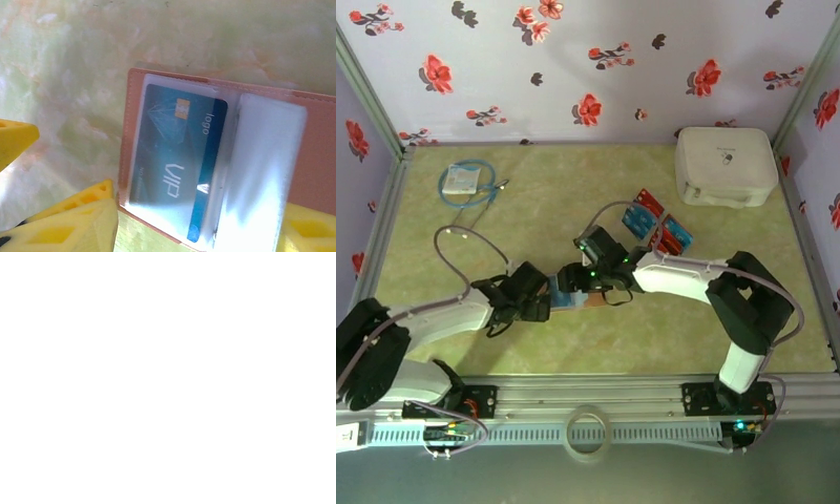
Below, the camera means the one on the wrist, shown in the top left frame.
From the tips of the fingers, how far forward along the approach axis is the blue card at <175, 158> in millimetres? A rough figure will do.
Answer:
48 mm
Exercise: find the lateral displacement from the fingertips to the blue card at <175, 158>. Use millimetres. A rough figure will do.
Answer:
3 mm left
